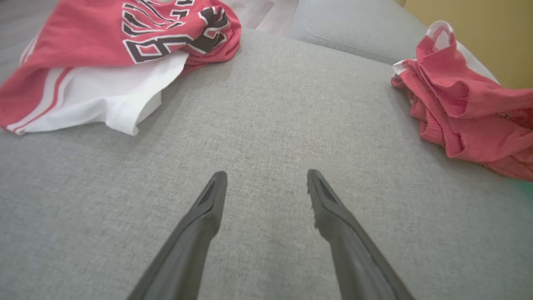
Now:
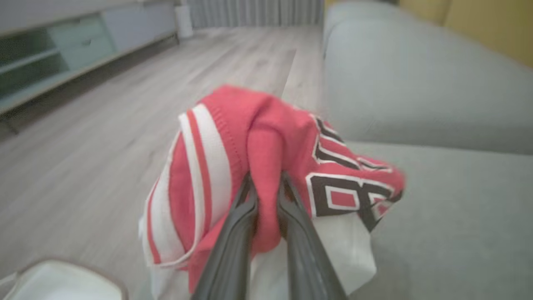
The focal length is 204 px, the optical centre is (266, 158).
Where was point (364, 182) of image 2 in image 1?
moved
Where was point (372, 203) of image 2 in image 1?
moved
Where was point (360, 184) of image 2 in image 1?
moved
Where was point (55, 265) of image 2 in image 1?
out of view
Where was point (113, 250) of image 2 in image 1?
hidden
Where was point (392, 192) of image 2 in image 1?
moved
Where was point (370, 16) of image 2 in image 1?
out of view
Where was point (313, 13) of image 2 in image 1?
out of view
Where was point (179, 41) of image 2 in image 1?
out of view
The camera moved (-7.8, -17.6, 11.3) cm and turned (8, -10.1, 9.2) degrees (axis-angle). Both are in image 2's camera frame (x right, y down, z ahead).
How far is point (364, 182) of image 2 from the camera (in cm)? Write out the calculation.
In image 1: it moved, so can't triangulate
Depth ≈ 11.3 cm
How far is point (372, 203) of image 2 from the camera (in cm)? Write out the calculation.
In image 1: it moved, so can't triangulate
Depth ≈ 11.0 cm
